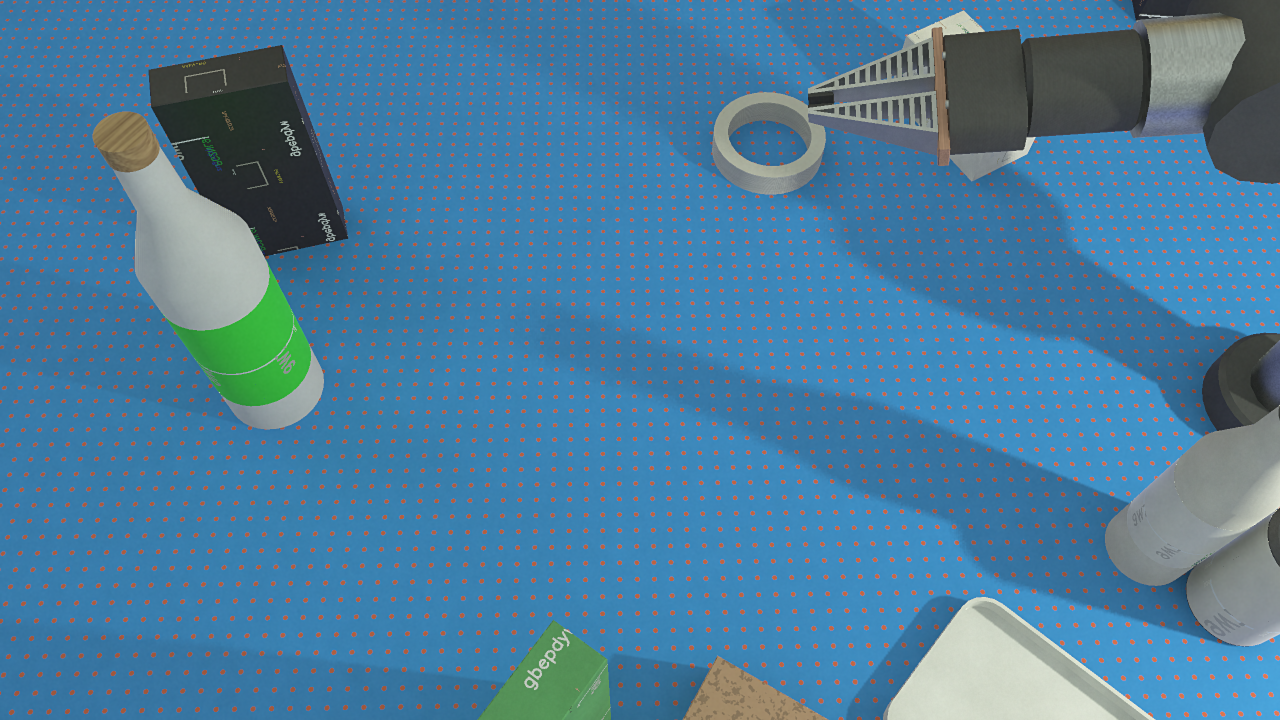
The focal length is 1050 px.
Query: I need to know: is the bottle located at column 212, row 284 nearer the camera than the box located at column 251, row 146 is? True or false?
Result: true
Query: Find the distance between point column 1267, row 545 and the camera. Tell me briefly.
Result: 26.4 inches or so.
Query: If I'm looking through this camera, how far away is point column 260, row 138? Tell me briefly.
Result: That's 31.3 inches.
Query: Which is farther away in this picture, point column 1273, row 356 or point column 1208, row 251? Tell me briefly.
Result: Probably point column 1208, row 251.
Query: I need to know which is nearer the camera, point column 1268, row 123 or point column 1193, row 574. Tell me briefly.
Result: The nearer one is point column 1268, row 123.
Query: Report the depth value at point column 518, row 644. Tell me briefly.
Result: It's roughly 29.5 inches from the lens.
Query: How far is the box located at column 251, row 146 from point column 1267, row 545? Tell me briefly.
Result: Best guess: 29.9 inches.
Query: How far is the bottle located at column 212, row 284 from point column 1268, row 123? Tell me briefly.
Result: Around 23.9 inches.
